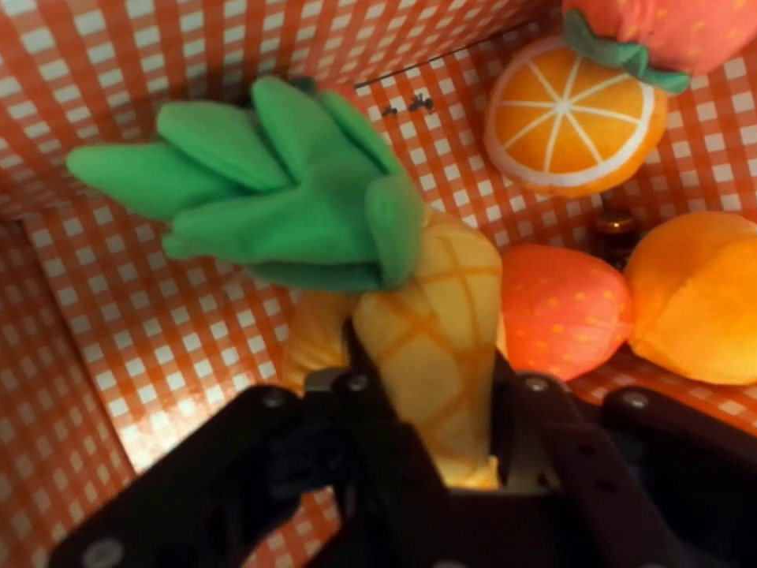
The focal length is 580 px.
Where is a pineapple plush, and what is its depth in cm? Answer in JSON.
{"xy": [447, 327], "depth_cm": 13.5}
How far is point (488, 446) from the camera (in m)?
0.135
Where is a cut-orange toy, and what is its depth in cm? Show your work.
Position in the image: (565, 118)
Endpoints: (494, 85), (641, 165)
Apparent span = sqrt((641 - 494)^2 + (165 - 85)^2) = 167 px
Actual span ≈ 5.5 cm
Distance = focal length * actual span / apparent span = 580 * 5.5 / 167 = 19.1 cm
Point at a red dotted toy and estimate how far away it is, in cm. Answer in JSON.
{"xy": [565, 311], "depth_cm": 18.7}
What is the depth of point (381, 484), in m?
0.089
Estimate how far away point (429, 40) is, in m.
0.198
